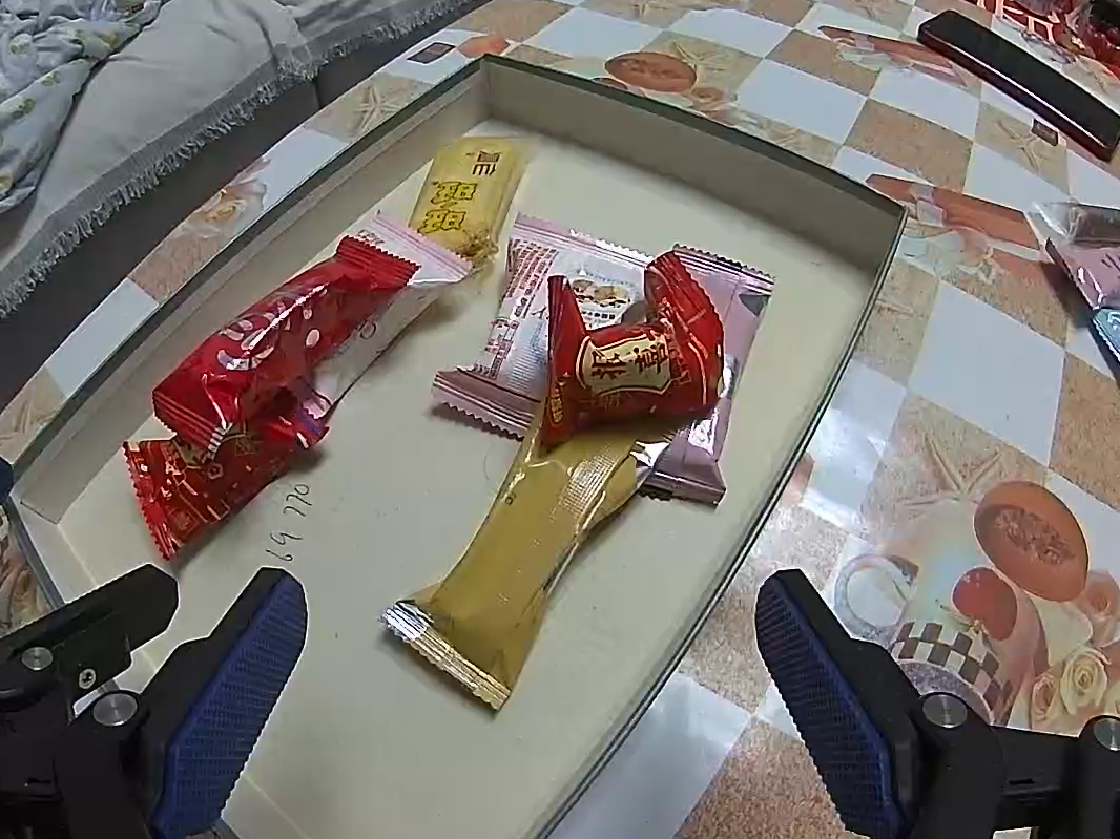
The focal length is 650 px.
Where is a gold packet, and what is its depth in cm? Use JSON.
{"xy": [478, 617], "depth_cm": 16.1}
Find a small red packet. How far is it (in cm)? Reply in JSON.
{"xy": [659, 366], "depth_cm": 16.7}
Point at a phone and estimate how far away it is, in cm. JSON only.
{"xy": [951, 35], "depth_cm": 32.6}
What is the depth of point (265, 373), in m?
0.18
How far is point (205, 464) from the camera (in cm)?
18.2
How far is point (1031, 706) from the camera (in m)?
0.14
